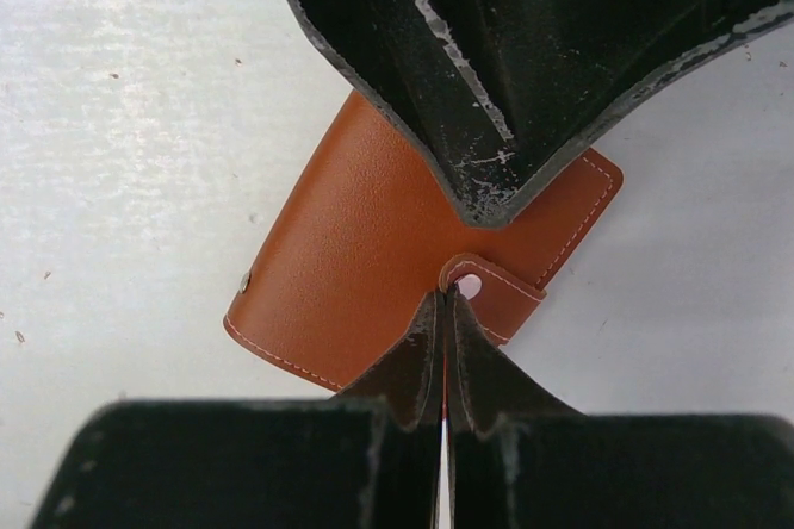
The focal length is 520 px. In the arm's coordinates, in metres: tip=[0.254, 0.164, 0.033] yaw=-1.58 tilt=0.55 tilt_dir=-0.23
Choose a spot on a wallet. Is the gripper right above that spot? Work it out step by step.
Wallet: at (370, 242)
Where the gripper would land: (435, 268)
Gap right in the image ≈ -0.021 m
Gap up in the image ≈ 0.017 m
Image right, in the arm's axes = (cos(yaw), sin(yaw)) = (cos(-1.58), sin(-1.58)) = (-0.009, -1.000)
Image up, in the arm's axes = (-sin(yaw), cos(yaw)) = (1.000, -0.009)
Move = gap right · image right + gap up · image up = -0.021 · (-0.009, -1.000) + 0.017 · (1.000, -0.009) = (0.017, 0.021) m
New position = tip + move = (0.254, 0.164) + (0.017, 0.021) = (0.271, 0.185) m
Distance to move = √(0.017² + 0.021²) = 0.027 m
Lined up (within 0.02 m)? 0.027 ≥ 0.02, so no
